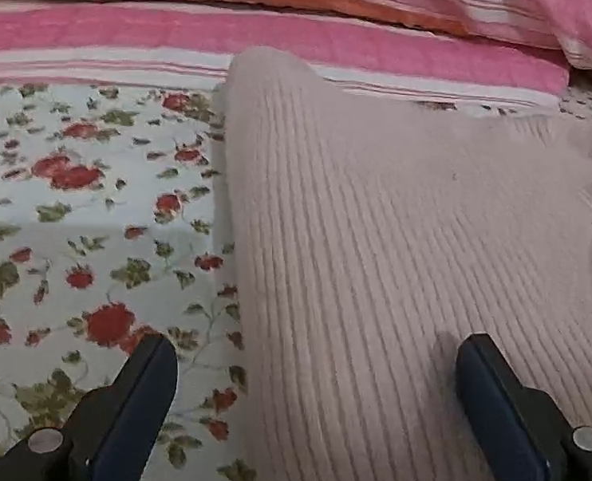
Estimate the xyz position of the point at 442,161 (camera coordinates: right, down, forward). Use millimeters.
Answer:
(63, -34, 205)

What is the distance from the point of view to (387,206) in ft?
0.571

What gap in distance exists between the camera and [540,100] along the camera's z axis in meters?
0.367

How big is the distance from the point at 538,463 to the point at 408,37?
1.200 feet

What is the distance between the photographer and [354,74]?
1.100ft

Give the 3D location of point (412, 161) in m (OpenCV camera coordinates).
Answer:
(0.049, -0.033, 0.200)

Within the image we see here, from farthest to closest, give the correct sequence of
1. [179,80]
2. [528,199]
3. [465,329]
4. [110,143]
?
[179,80], [110,143], [528,199], [465,329]

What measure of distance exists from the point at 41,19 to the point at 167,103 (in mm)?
153

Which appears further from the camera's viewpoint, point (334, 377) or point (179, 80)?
point (179, 80)

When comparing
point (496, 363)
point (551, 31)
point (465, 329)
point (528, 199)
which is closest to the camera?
point (496, 363)

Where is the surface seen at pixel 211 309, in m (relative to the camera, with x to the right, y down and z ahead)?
(-0.032, 0.026, 0.181)

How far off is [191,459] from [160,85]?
243mm

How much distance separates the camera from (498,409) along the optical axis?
96mm

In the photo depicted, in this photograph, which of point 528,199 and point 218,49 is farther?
point 218,49

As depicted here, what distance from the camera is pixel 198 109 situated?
0.293 m

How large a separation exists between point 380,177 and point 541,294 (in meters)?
0.075

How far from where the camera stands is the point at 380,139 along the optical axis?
0.208 m

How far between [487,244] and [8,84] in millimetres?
302

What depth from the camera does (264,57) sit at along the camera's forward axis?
0.817 ft

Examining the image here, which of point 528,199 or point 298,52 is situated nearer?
point 528,199

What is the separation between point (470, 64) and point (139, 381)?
0.369 metres

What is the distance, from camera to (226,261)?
0.662 feet

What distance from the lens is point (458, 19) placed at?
1.226 feet
